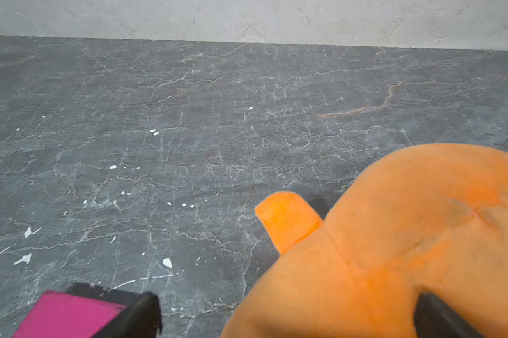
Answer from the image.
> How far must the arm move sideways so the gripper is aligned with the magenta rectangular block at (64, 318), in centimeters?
14 centimeters left
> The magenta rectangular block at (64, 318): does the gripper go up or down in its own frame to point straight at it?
down
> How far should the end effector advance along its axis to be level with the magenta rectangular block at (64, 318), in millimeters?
~34 millimeters
